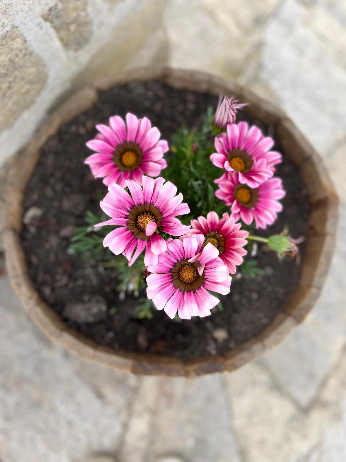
Out of the pink daisy flower at (143, 218) and the spot at (238, 339), closest to the camera is the pink daisy flower at (143, 218).
Out of the spot at (194, 256) and the spot at (244, 309), closest to the camera is the spot at (194, 256).
Out of the wooden barrel planter and the spot at (341, 37), closest to the camera is the wooden barrel planter.
Measured from the camera, the small pebble in soil at (86, 310) is 67 centimeters away.
The real-world distance between the wooden barrel planter at (165, 362) and the pink daisy flower at (143, 218) is approximately 21 centimeters.
In the real scene, the small pebble in soil at (86, 310) and the spot at (244, 309) are separated by 18 centimeters, point to point.
Measured in 3D, the distance from the spot at (194, 256) to the spot at (341, 37) is 51 centimeters.
